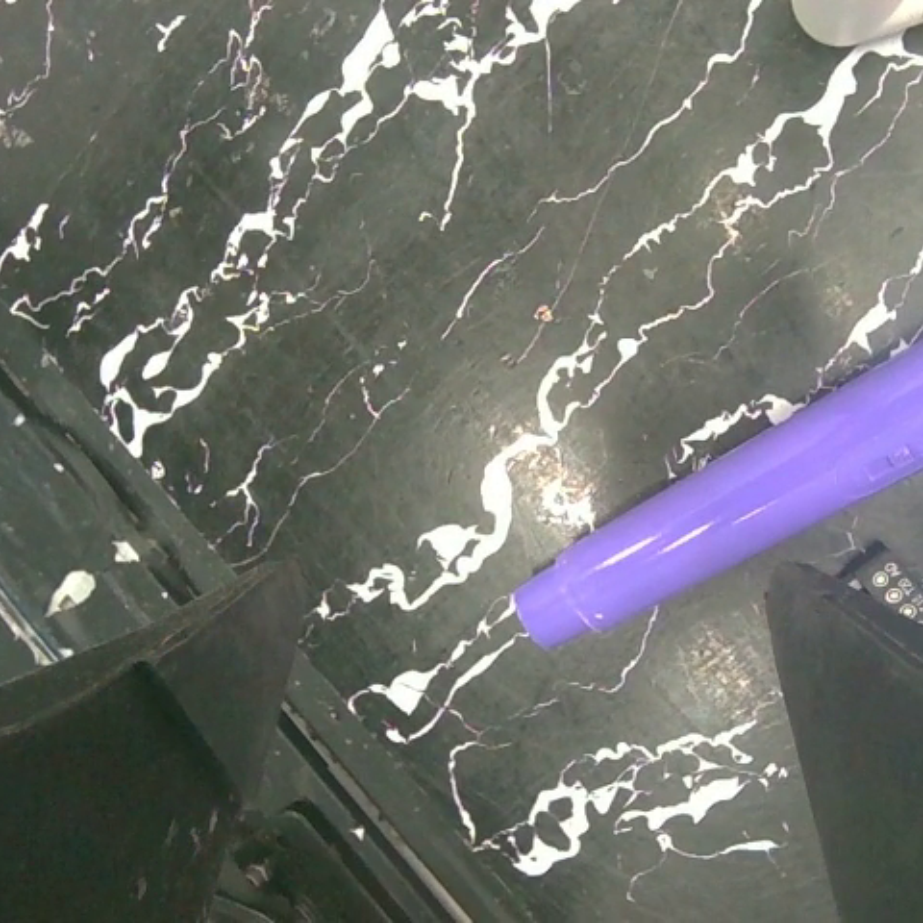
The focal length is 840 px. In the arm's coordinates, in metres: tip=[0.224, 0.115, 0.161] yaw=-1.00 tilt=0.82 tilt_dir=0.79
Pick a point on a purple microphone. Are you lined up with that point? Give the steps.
Purple microphone: pixel (883, 433)
Spot straight below the gripper: (632, 490)
Gap right in the picture ≈ 0.077 m
Gap up in the picture ≈ 0.022 m
Picture right, in the arm's axes = (cos(yaw), sin(yaw)) = (cos(-1.00), sin(-1.00)) = (0.540, -0.841)
Picture up, in the arm's axes = (-sin(yaw), cos(yaw)) = (0.841, 0.540)
Move = gap right × picture right + gap up × picture up = 0.077 × (0.540, -0.841) + 0.022 × (0.841, 0.540) = (0.060, -0.053) m
Target = tip + move = (0.224, 0.115) + (0.060, -0.053) = (0.284, 0.062) m
Length of the move = √(0.060² + (-0.053)²) = 0.080 m
Lined up (within 0.02 m)? 0.080 ≥ 0.02, so no
